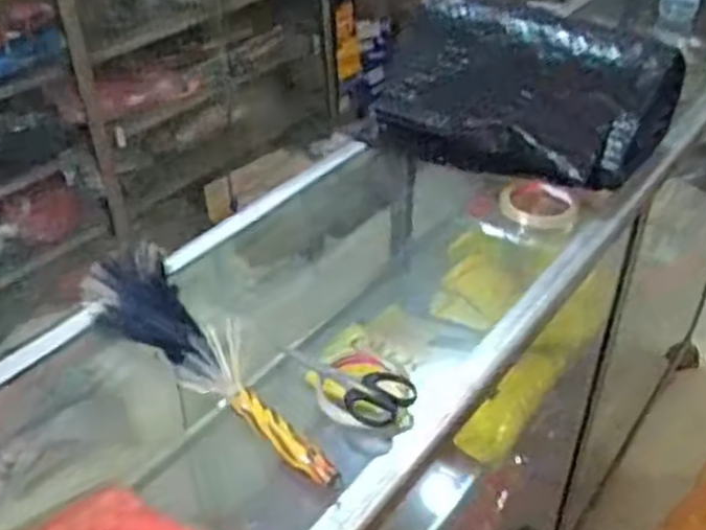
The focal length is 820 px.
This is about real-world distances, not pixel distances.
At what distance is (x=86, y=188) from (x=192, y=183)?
1.343ft

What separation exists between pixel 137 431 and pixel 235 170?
2.731 ft

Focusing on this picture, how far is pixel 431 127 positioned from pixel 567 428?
547 mm

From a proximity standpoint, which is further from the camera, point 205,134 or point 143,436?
point 205,134

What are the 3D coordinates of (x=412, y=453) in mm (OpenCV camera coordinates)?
(49, 154, 664)

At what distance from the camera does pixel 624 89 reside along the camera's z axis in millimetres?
981

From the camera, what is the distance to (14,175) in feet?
6.72

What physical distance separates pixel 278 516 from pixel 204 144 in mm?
1613

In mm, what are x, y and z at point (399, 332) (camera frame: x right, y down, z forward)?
(62, 91, 1093)

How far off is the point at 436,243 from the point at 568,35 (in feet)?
1.30

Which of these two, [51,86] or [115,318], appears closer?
[115,318]

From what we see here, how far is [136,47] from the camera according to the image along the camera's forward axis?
229.0 cm

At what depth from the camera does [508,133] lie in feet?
3.42

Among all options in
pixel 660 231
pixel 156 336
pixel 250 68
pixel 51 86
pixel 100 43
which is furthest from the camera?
pixel 250 68

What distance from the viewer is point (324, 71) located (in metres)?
2.88

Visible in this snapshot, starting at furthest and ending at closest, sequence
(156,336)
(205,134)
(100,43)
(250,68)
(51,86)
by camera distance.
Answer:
(250,68) → (205,134) → (100,43) → (51,86) → (156,336)

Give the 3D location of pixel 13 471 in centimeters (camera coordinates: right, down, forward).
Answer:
(-79.1, 48.2, 191.2)

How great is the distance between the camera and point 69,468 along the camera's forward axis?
1.95m

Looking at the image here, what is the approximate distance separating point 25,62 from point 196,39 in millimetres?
550

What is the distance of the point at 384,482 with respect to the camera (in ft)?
2.14

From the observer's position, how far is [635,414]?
207.0 centimetres

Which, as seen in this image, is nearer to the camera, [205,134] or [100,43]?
[100,43]

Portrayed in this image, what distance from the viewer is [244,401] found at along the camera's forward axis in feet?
2.27
